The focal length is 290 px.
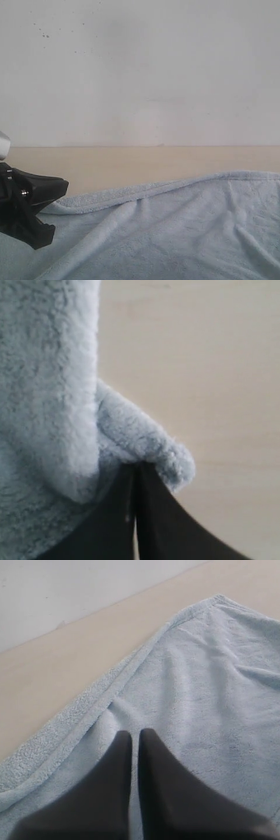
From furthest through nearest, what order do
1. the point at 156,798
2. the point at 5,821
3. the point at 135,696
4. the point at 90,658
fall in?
the point at 90,658
the point at 135,696
the point at 5,821
the point at 156,798

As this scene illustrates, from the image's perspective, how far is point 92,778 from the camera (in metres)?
0.078

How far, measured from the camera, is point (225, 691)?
1.279ft

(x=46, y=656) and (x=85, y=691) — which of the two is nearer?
(x=85, y=691)

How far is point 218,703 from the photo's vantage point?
1.249 ft

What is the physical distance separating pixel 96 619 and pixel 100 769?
1.745 feet

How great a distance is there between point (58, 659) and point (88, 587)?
163 millimetres

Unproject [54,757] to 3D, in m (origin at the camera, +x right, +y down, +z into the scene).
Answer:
(-0.096, 0.063, 0.324)

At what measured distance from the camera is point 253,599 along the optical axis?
0.590 metres

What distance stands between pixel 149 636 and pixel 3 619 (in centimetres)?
24.9

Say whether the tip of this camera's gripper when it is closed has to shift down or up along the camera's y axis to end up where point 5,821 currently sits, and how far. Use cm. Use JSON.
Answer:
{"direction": "down", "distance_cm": 9.1}

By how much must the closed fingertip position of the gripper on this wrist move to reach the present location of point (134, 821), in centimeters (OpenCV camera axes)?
(-0.5, 9.1, 16.4)

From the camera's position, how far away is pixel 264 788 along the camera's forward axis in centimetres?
30.2

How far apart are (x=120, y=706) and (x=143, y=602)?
0.326 metres

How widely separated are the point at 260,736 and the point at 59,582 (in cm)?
40.8

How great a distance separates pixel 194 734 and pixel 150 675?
12.4 centimetres

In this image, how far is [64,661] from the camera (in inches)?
19.05

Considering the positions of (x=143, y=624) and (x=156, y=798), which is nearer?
(x=156, y=798)

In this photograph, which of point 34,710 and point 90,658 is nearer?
point 34,710

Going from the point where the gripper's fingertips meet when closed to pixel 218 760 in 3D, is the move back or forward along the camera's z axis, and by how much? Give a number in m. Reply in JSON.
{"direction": "forward", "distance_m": 0.204}

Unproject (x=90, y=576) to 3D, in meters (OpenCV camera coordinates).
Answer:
(-0.094, -0.231, 0.533)

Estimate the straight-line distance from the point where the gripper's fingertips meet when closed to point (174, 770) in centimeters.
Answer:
3.9

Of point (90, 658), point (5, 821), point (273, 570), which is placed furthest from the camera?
point (273, 570)

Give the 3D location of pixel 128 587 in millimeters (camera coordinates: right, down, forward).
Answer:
(-26, -243, 613)

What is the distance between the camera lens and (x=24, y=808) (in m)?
0.290

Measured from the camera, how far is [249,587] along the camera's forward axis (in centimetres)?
63.3

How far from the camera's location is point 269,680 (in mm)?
394
